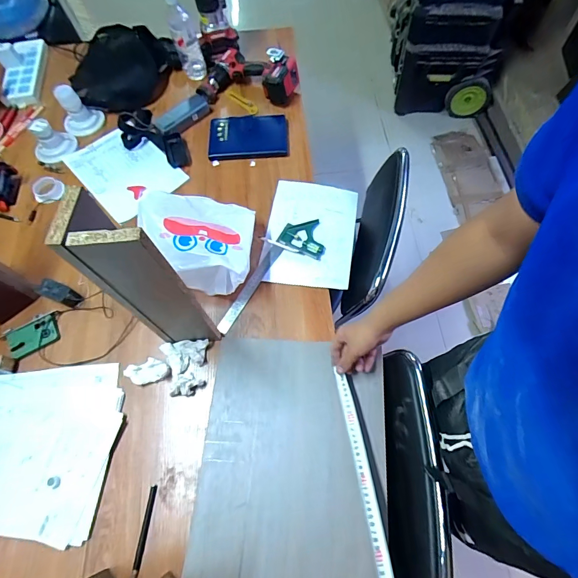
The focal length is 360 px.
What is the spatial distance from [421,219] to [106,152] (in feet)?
4.333

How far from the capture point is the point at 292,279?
812mm

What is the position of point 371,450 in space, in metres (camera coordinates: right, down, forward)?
(0.146, 0.280, 0.625)

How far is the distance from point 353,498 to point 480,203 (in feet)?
4.906

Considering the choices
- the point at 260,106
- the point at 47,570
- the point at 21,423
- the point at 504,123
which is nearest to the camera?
the point at 47,570

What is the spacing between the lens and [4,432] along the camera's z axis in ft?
2.349

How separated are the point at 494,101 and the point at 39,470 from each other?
2.310 m

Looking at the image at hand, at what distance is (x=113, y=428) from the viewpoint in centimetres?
70.3

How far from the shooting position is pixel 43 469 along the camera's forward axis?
686 millimetres

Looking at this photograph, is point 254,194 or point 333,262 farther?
point 254,194

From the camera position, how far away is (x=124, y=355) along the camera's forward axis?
0.777m

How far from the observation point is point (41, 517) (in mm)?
654

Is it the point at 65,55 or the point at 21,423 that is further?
the point at 65,55

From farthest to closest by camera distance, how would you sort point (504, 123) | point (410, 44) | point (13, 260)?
point (504, 123) > point (410, 44) > point (13, 260)

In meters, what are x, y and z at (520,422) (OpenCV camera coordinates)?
(0.210, 0.120, 0.314)

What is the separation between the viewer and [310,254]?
83.0 cm

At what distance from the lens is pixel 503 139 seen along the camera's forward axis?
1.739m

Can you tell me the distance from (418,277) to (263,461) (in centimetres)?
42.5

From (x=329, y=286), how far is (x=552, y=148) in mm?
538

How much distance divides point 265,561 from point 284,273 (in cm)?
52.7

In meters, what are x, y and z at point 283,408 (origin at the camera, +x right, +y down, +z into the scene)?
(-0.007, 0.226, 0.694)

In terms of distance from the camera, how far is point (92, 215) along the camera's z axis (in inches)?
18.25

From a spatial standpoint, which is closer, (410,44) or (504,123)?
(410,44)
